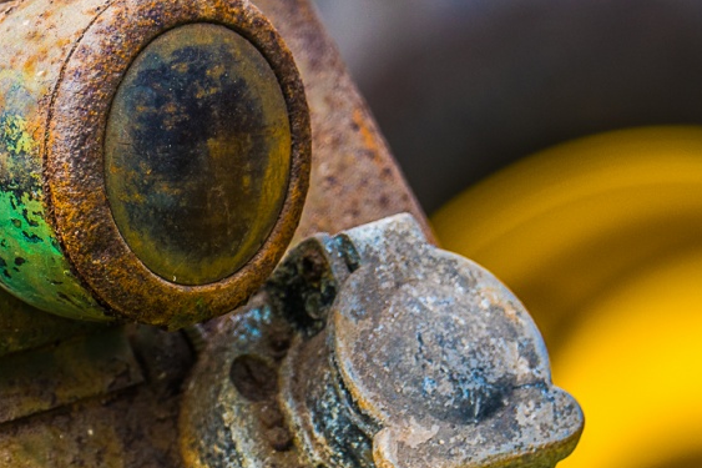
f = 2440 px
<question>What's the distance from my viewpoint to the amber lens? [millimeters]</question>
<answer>547 millimeters</answer>
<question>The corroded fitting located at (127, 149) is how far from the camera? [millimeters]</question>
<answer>542 millimeters</answer>
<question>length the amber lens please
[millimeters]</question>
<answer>59 millimeters</answer>
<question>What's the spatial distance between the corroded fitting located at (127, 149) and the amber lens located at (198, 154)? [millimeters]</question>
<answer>17 millimeters</answer>
